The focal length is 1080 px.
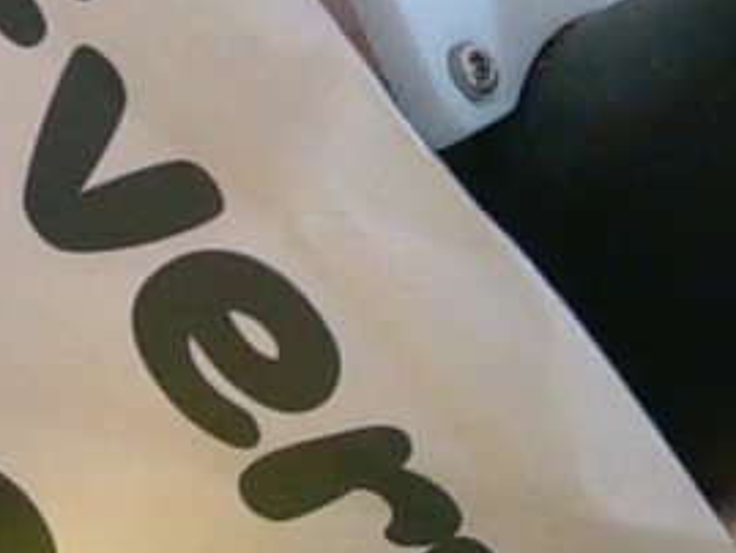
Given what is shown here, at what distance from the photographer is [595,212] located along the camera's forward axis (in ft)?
0.31

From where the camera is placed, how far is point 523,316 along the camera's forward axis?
0.206ft

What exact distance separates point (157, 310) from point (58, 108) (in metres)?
0.01

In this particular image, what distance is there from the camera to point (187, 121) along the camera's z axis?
6.5cm

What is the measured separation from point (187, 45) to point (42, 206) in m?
0.02

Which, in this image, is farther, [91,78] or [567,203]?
[567,203]

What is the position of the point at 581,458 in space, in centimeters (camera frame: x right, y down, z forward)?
(1.4, 1.2, 7.0)

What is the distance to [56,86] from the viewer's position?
68 mm

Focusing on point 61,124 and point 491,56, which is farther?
point 491,56

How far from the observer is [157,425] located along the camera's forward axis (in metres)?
0.08

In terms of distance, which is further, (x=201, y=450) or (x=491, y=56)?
(x=491, y=56)

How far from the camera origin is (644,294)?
0.299ft

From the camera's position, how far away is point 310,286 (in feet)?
0.22

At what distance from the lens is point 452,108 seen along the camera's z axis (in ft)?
0.32

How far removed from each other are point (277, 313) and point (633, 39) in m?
0.05

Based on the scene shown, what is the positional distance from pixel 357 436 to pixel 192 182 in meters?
0.02

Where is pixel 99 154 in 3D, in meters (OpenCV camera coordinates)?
(-0.017, -0.008, 0.069)

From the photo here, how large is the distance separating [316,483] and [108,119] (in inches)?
1.18

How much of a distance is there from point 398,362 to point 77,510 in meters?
0.03

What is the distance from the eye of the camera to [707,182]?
0.279 feet

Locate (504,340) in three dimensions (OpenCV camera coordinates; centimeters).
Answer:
(0.8, 0.4, 6.5)
